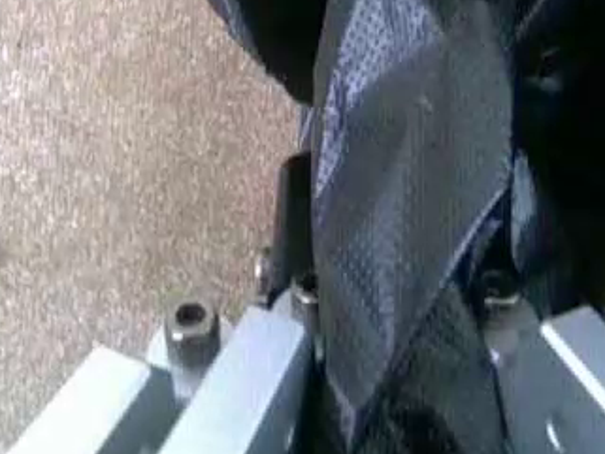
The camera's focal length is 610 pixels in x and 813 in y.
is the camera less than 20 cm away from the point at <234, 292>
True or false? False
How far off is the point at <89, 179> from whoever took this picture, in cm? 31.4 cm
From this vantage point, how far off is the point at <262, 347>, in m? 0.087 m
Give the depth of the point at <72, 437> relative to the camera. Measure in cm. 7.5 cm
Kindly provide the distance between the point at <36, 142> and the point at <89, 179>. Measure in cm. 3.0 cm
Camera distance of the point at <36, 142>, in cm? 31.0 cm
